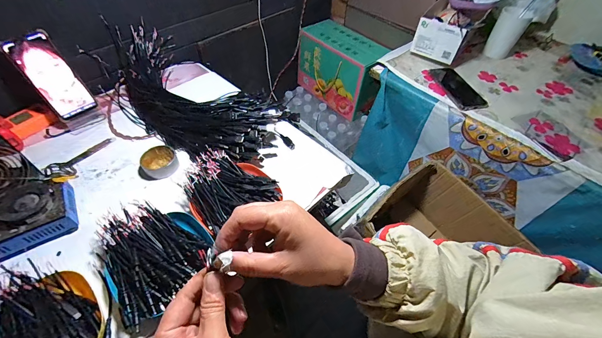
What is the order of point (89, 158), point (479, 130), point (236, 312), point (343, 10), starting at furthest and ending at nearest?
1. point (343, 10)
2. point (479, 130)
3. point (89, 158)
4. point (236, 312)

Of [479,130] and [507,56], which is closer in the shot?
[479,130]

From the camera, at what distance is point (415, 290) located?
27.0 centimetres

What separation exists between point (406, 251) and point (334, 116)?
2.845ft

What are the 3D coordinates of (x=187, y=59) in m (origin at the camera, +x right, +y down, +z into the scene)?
(-0.319, -0.309, 0.784)

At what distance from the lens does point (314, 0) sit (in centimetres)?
97.6

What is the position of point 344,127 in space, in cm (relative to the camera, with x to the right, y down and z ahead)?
(16.3, -15.7, 105.1)

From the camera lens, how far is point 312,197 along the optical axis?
0.510 metres

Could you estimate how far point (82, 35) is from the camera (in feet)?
2.001

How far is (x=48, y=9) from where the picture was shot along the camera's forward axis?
55.9cm

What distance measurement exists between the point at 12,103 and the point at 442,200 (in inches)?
39.69

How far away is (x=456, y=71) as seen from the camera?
73.4cm

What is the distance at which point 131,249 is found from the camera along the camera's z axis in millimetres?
397

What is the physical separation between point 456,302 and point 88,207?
57.4 centimetres

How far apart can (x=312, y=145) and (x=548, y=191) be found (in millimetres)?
521

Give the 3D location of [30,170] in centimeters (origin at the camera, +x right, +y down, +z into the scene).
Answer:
(-49.1, 0.3, 50.7)

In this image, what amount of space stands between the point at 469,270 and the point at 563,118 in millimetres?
593

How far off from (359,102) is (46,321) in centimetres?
94.9

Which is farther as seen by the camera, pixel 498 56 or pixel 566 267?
pixel 498 56

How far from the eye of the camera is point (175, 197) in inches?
19.68

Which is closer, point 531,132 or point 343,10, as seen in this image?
point 531,132

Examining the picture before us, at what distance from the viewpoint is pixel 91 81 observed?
0.649 metres

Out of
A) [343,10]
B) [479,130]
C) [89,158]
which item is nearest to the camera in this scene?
[89,158]
